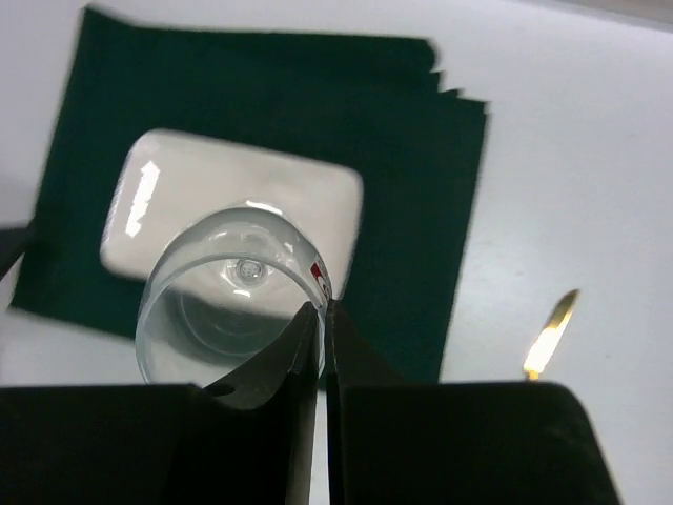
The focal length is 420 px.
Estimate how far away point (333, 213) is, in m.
0.433
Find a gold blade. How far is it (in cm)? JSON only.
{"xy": [541, 352], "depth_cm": 43.4}
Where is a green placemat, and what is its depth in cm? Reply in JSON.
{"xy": [370, 115], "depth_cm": 47.0}
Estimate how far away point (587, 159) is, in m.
0.473
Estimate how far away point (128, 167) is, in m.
0.440
